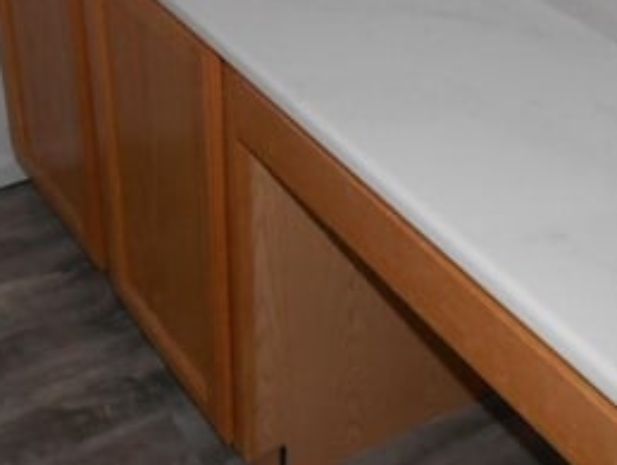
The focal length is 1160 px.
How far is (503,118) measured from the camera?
115 centimetres

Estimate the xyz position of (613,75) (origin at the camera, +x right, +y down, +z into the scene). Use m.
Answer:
(0.32, -0.16, 1.22)

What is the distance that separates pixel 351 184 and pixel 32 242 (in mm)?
1295

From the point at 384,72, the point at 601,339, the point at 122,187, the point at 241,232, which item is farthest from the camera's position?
the point at 122,187

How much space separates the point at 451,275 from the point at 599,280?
5.3 inches

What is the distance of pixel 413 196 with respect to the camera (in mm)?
1045

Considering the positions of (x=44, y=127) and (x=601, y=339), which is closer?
(x=601, y=339)

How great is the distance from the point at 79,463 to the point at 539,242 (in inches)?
42.4

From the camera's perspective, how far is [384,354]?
1738 millimetres

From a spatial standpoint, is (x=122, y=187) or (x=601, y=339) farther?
(x=122, y=187)

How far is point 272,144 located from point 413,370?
0.63m

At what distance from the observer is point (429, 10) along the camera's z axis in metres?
1.34

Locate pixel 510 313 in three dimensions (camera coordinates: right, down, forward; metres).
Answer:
(0.17, 0.06, 0.98)

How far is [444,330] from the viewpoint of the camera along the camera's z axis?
42.6 inches

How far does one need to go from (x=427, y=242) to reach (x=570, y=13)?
0.42 meters

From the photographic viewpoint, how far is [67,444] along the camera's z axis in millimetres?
1881

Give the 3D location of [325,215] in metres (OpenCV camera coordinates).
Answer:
(0.02, -0.02, 1.23)

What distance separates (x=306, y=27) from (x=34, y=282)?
1.08 meters

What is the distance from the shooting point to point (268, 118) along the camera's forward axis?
1.29 meters

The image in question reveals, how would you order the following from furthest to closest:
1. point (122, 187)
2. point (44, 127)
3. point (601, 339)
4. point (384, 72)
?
point (44, 127) > point (122, 187) > point (384, 72) > point (601, 339)

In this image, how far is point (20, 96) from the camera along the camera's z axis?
225 cm

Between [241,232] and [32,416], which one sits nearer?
[241,232]

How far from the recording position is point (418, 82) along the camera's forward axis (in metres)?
1.21
